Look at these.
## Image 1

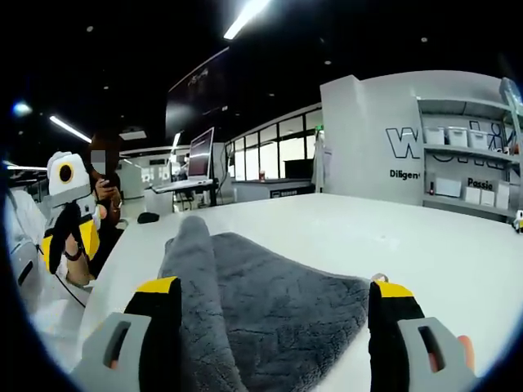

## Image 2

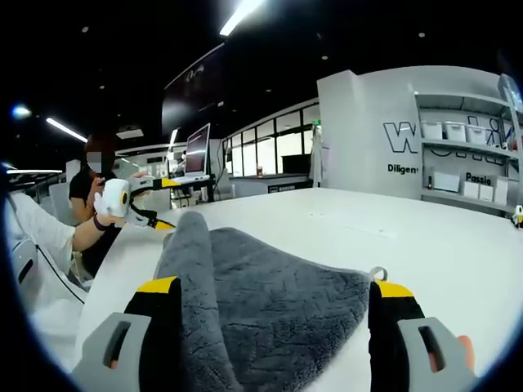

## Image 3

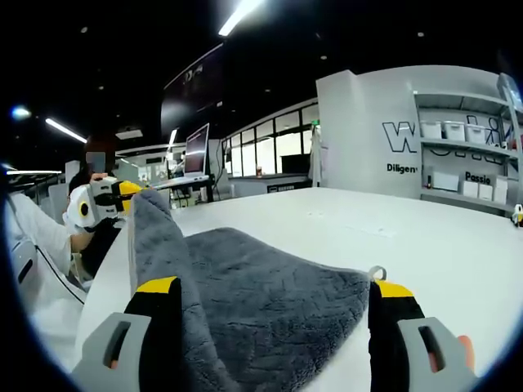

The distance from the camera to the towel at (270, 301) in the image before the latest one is sixteen centimetres.
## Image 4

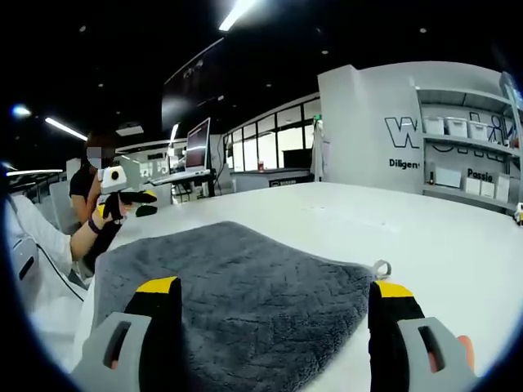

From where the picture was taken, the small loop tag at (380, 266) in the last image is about nineteen centimetres away.
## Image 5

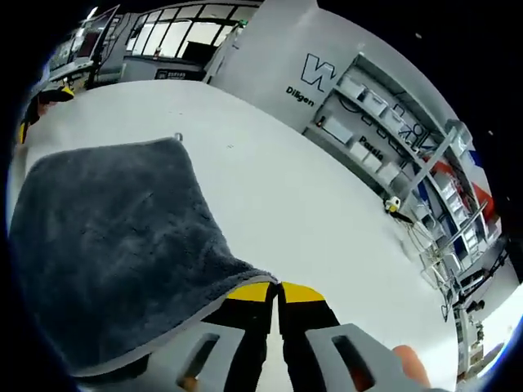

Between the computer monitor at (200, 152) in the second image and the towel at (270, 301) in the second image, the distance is seventy-six centimetres.
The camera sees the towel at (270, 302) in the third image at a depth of sixteen centimetres.
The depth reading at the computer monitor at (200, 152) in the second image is seventy-five centimetres.
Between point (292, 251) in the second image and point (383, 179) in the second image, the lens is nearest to point (292, 251) in the second image.
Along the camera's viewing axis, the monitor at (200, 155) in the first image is seventy-nine centimetres out.
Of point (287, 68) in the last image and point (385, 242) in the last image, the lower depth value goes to point (385, 242) in the last image.
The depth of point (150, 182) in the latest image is nineteen centimetres.
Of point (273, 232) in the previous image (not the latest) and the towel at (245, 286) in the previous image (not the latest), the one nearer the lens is the towel at (245, 286) in the previous image (not the latest).
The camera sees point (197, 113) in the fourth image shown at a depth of sixty-seven centimetres.
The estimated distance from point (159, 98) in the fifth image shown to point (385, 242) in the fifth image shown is ninety-two centimetres.
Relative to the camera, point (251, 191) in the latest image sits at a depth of thirty-one centimetres.
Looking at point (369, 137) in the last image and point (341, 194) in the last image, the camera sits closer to point (341, 194) in the last image.
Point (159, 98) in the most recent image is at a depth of forty-two centimetres.
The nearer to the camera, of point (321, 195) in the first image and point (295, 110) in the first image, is point (321, 195) in the first image.
